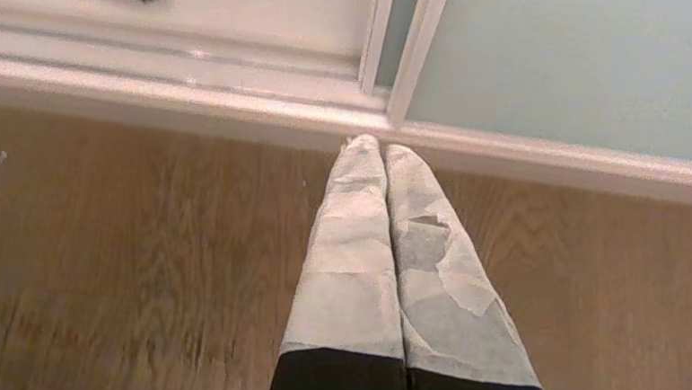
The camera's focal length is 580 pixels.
Tell me the distance from the viewpoint to point (205, 205). 0.720 metres
What depth would a depth sensor at the camera report for point (241, 220)? 0.718 metres
point (40, 386) further than 0.3 metres from cam yes
Is point (176, 268) less than 1 metre out from the lens? yes
Depth to point (12, 222), please. 0.688 metres
